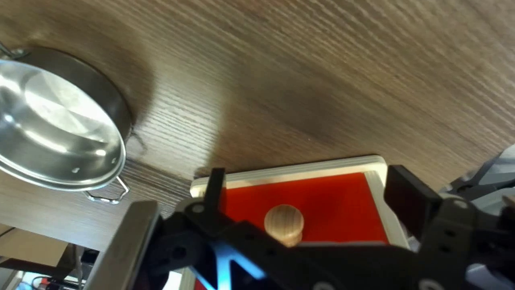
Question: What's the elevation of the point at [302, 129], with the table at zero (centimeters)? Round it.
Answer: 0 centimetres

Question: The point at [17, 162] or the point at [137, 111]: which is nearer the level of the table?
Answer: the point at [137, 111]

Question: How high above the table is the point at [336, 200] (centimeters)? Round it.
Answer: 3 centimetres

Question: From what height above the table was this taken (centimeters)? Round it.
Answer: 16 centimetres

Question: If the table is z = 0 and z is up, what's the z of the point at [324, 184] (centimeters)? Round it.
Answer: 2 centimetres

